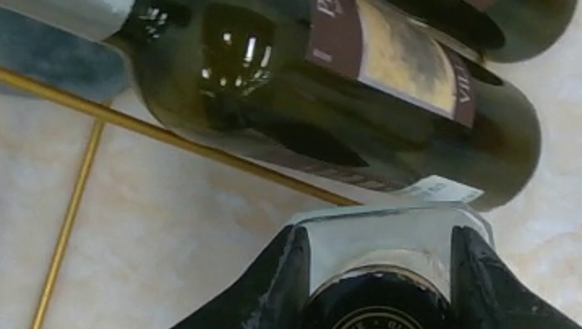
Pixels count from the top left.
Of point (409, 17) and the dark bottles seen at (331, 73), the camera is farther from point (409, 17).
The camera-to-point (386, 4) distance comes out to 293 millimetres.
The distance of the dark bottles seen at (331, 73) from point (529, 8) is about 135 millimetres.
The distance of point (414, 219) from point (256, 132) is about 112 millimetres.
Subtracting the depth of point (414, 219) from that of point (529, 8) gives 180 millimetres.
